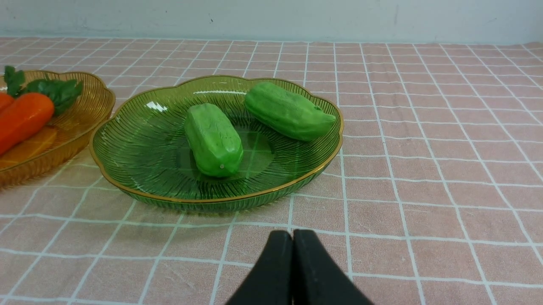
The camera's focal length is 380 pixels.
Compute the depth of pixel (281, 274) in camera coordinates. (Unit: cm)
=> Pixel (281, 274) sits about 8.8 centimetres away.
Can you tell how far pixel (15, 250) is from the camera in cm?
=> Maybe 30.8 centimetres.
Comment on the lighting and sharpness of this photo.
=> The lighting is bright and even, and the picture is reasonably clear.
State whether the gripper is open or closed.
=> The gripper looks closed, with its dark fingers together.
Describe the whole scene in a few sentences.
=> A green plate holding two green cucumber-like items sits on a pale surface with a grid of light lines. To its left, an amber plate holding orange carrot-like items with green tops is partly in view. The dark fingers of a gripper show at the bottom edge.
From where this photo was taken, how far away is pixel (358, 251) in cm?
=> I'd say 30.8 centimetres.
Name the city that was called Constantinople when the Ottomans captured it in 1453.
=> The city is now called Istanbul.
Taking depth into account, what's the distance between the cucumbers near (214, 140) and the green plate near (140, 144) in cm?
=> My estimate is 10.1 centimetres.
